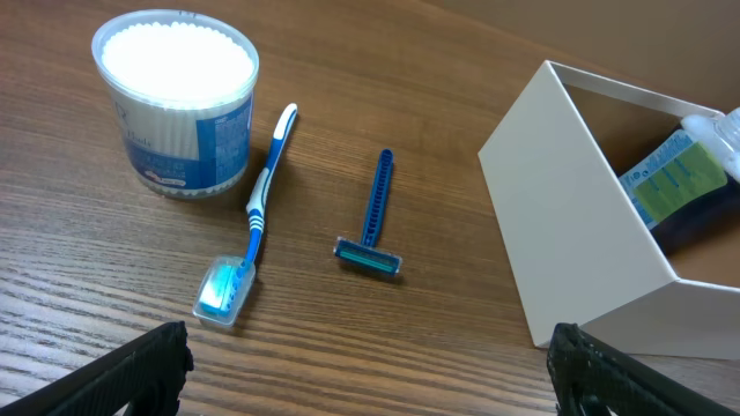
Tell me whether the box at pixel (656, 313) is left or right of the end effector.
Right.
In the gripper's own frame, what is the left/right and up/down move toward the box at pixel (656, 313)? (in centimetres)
Right by 15.1 centimetres, down by 6.4 centimetres.
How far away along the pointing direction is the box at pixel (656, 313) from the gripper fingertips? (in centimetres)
8.2 centimetres.
